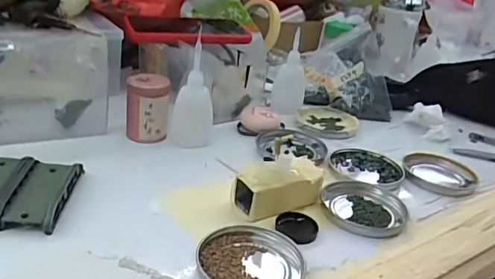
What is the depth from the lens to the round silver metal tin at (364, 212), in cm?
44.1
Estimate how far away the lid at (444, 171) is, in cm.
53.0
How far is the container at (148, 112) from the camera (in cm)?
51.9
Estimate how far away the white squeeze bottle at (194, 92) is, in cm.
52.2
